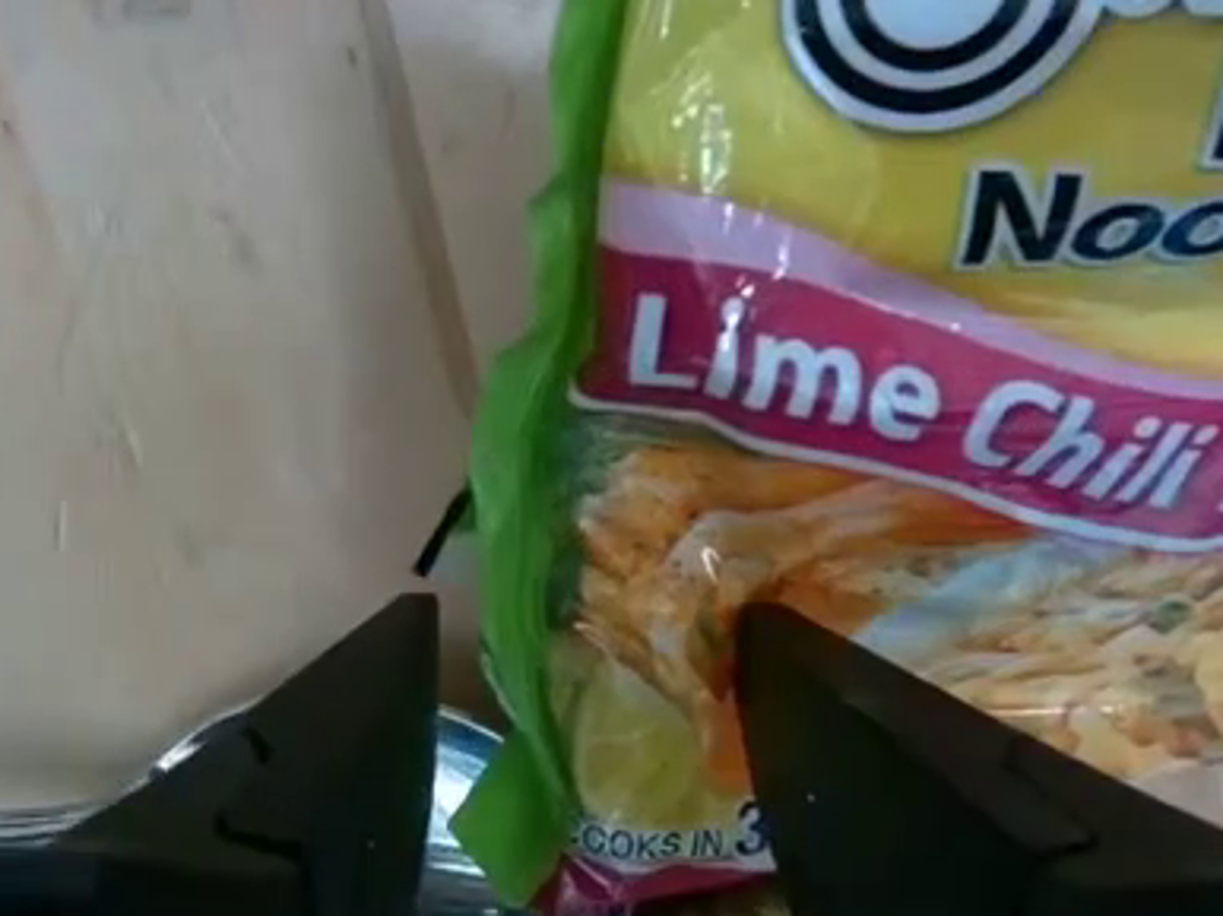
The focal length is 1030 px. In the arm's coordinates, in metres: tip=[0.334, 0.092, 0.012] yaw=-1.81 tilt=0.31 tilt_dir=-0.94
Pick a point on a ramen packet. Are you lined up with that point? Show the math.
Ramen packet: at (1009, 369)
Where the gripper would land: (594, 642)
Error right in the image ≈ 0.029 m
Error up in the image ≈ 0.030 m
Image right, in the arm's axes = (cos(yaw), sin(yaw)) = (cos(-1.81), sin(-1.81)) = (-0.237, -0.972)
Image up, in the arm's axes = (-sin(yaw), cos(yaw)) = (0.972, -0.237)
Move = error right · image right + error up · image up = 0.029 · (-0.237, -0.972) + 0.030 · (0.972, -0.237) = (0.022, -0.035) m
New position = tip + move = (0.334, 0.092) + (0.022, -0.035) = (0.356, 0.057) m
Distance to move = √(0.022² + (-0.035)²) = 0.041 m
Lined up (within 0.02 m)? 0.041 ≥ 0.02, so no
